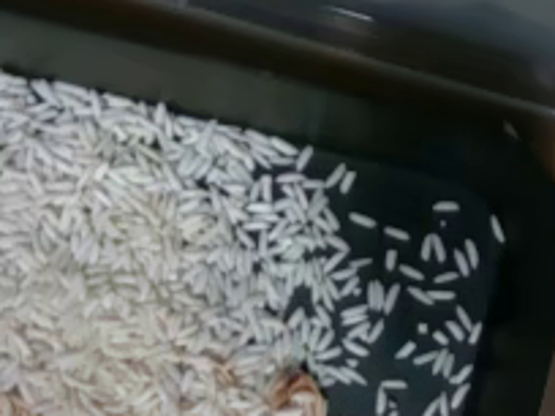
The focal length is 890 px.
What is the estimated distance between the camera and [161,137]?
0.710 feet

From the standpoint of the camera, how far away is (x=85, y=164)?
21.7 cm

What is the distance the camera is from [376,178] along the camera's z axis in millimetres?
210

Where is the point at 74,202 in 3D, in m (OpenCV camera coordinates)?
(-0.043, -0.001, 0.217)

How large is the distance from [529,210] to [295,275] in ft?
0.187

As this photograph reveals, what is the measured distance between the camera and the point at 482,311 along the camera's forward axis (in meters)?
0.206

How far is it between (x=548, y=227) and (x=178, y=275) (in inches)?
3.39

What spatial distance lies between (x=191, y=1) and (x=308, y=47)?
2.7 centimetres

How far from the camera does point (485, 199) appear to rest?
206 mm

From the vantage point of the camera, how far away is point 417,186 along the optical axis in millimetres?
209

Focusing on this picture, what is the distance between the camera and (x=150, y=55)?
0.215 m

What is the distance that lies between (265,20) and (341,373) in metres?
0.083

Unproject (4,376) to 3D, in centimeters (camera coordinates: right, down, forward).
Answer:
(-5.9, 3.8, 21.6)

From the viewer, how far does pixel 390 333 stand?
0.683ft

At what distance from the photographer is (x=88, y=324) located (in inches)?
8.43

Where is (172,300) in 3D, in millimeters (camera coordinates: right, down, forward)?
(-22, 21, 213)
